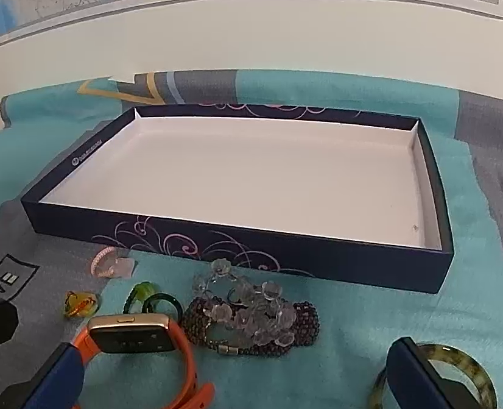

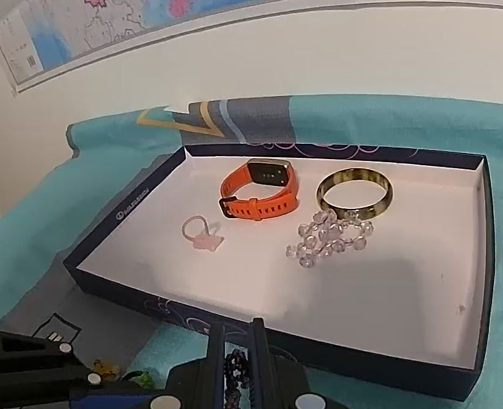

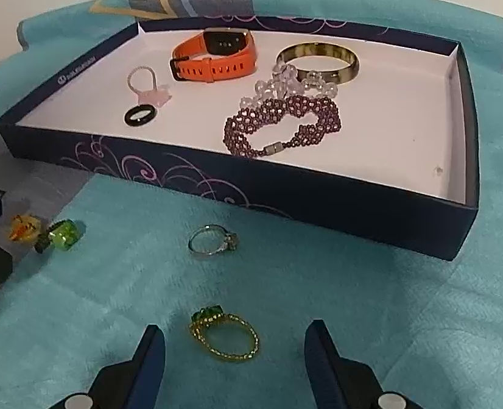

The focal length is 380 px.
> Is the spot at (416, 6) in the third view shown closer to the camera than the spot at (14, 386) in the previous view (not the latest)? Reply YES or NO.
NO.
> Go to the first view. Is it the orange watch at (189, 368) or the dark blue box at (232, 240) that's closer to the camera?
The orange watch.
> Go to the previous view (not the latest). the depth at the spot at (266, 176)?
335 mm.
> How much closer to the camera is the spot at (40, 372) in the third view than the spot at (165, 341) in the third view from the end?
44 mm.
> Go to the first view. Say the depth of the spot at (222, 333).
173 mm.
